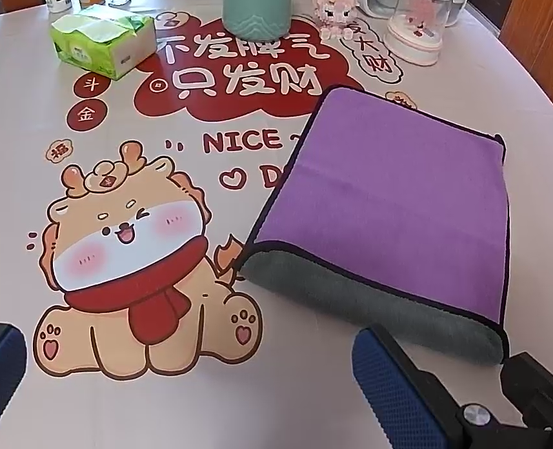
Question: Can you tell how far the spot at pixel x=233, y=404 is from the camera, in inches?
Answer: 12.1in.

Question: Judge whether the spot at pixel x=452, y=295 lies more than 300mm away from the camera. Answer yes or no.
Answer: Yes.

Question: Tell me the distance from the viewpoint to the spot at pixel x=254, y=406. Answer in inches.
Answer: 12.1in.

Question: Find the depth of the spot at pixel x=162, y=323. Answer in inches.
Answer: 13.2in.

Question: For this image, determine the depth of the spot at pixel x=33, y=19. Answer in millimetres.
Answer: 602mm.

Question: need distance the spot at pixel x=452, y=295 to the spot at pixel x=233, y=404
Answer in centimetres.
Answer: 24.3cm.

